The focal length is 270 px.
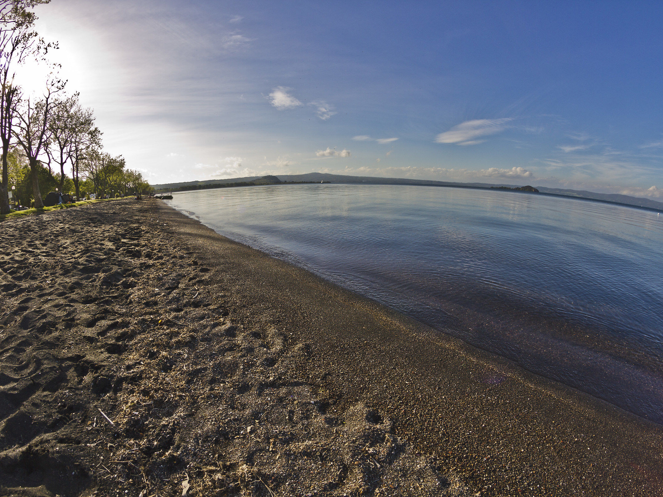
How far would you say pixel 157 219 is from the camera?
28857mm

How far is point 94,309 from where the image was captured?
6712 mm

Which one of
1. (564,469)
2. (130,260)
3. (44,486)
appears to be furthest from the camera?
(130,260)

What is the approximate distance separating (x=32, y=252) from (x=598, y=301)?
24.5 metres

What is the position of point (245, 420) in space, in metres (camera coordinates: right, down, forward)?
(-1.34, 2.65, 4.10)

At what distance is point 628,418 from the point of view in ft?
18.7

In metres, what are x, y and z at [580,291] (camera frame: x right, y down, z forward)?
(11.41, 1.99, 13.05)

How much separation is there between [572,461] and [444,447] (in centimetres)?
200

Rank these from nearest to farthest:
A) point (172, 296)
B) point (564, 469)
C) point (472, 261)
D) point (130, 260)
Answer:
point (564, 469) < point (172, 296) < point (130, 260) < point (472, 261)

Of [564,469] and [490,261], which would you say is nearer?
[564,469]

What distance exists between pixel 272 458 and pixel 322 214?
3396 centimetres

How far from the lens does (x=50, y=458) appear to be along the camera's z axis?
3.04 metres

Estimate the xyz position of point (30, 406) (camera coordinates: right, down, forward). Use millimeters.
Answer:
(-4437, 2322, 3724)

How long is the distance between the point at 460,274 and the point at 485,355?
713 centimetres

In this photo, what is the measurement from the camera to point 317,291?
10329mm

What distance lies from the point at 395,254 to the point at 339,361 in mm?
12030

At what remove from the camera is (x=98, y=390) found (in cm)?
429

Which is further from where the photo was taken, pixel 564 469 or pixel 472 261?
pixel 472 261

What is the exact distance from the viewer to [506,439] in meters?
4.45

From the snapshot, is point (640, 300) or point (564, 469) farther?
point (640, 300)

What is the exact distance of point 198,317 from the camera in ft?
23.4

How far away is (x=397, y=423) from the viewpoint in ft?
14.7

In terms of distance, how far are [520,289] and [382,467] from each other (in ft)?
38.4
